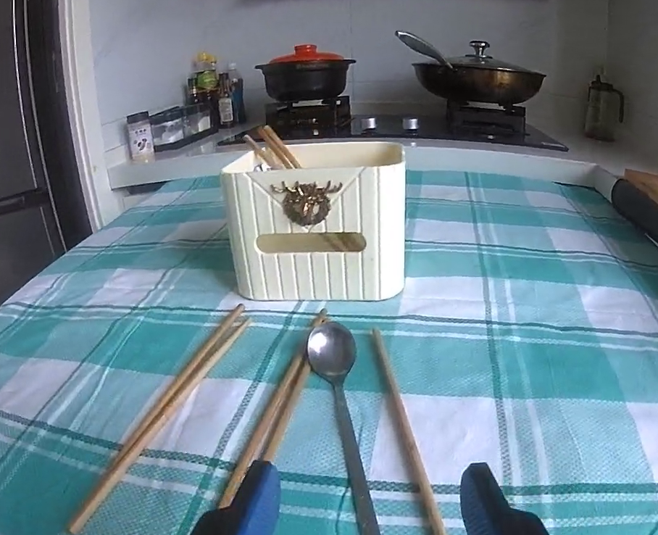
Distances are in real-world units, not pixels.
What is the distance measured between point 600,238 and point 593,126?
78.0 cm

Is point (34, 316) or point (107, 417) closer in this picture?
point (107, 417)

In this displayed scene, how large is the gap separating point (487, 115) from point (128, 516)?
102.1cm

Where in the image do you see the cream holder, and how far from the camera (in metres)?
[319, 228], 0.383 metres

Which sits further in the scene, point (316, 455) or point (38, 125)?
point (38, 125)

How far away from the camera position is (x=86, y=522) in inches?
7.96

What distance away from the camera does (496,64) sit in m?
0.908

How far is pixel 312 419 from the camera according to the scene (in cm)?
27.6

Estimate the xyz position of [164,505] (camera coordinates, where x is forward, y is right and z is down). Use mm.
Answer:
(215, -98, 130)

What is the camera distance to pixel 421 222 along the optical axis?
23.07 inches

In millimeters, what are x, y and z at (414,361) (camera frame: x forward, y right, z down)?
(323, 64, 70)

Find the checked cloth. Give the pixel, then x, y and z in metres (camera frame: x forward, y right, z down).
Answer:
(557,373), at (0.293, 0.170, 0.074)

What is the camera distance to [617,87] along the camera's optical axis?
101.9cm

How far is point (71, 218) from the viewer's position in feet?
3.083

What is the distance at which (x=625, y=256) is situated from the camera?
47.3cm

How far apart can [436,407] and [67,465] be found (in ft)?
0.849

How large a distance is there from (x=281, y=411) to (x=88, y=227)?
87.3cm

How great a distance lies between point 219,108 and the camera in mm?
1293

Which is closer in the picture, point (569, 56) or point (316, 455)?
point (316, 455)
